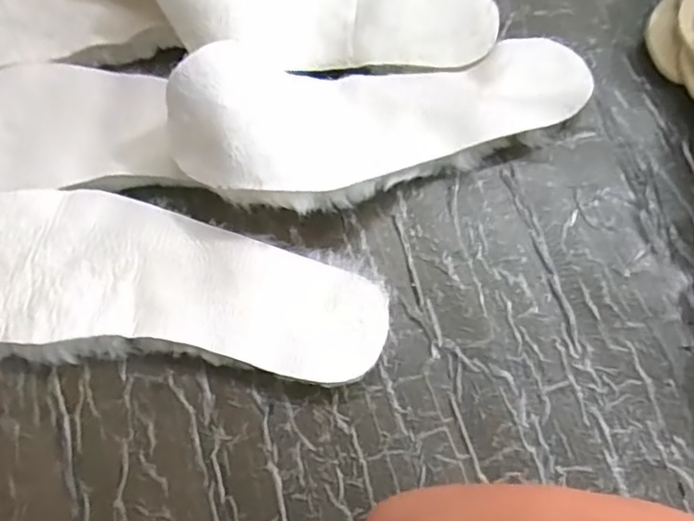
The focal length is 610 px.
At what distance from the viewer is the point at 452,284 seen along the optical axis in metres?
0.347

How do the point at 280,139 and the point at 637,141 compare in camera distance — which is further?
the point at 637,141

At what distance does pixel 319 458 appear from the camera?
1.040ft

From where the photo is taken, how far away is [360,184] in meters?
0.340

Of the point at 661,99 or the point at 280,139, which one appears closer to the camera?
the point at 280,139

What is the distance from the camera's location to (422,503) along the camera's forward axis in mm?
236

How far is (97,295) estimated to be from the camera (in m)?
0.336

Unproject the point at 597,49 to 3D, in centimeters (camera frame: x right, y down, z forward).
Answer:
(16.3, -13.7, 39.6)

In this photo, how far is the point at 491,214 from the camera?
1.183ft

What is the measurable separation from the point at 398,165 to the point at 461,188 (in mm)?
46

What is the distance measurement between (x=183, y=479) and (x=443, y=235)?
0.641 ft

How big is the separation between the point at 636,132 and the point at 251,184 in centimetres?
23.8

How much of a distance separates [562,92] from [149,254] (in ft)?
0.852

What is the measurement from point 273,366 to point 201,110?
0.141 metres

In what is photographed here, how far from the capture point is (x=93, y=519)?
31.1 centimetres

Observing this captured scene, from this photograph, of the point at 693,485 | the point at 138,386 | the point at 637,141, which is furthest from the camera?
the point at 637,141

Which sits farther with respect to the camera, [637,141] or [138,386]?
[637,141]

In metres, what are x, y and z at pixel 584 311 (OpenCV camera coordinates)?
(0.131, 0.028, 0.336)

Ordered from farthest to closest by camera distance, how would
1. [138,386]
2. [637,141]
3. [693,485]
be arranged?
[637,141]
[138,386]
[693,485]

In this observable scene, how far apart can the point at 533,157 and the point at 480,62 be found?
0.225 ft

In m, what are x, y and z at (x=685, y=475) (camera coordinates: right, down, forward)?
(0.167, 0.106, 0.301)

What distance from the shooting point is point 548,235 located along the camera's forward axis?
0.353 meters

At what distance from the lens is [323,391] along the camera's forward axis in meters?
0.329
